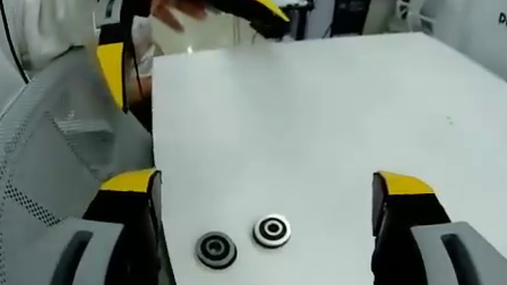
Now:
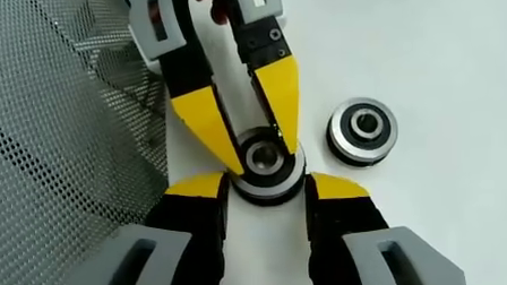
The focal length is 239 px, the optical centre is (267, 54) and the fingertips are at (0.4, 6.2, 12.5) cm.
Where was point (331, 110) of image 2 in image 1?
[255, 219]
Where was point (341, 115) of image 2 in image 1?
[259, 224]
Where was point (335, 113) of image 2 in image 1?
[256, 223]
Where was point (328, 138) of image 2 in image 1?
[253, 235]
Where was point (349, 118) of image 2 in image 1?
[263, 225]
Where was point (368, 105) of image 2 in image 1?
[274, 218]
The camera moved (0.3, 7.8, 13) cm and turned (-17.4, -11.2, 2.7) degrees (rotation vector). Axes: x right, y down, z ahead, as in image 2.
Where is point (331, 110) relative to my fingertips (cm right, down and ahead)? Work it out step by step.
Match in image 1: (255, 219)
Lens distortion: too large to triangulate
Estimated depth ≈ 15.6 cm
Right of the camera ≈ 4.3 cm
Down from the camera ≈ 3.8 cm
Offset = (right, down, depth) - fingertips = (4.3, 3.8, 15.6) - (0.4, 6.2, 12.5) = (3.9, -2.4, 3.1) cm
Between the fingers? no
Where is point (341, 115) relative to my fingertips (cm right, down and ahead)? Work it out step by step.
Match in image 1: (259, 224)
Lens distortion: too large to triangulate
Estimated depth ≈ 13.2 cm
Right of the camera ≈ 4.3 cm
Down from the camera ≈ 3.6 cm
Offset = (right, down, depth) - fingertips = (4.3, 3.6, 13.2) - (0.4, 6.2, 12.5) = (3.9, -2.6, 0.7) cm
Between the fingers? no
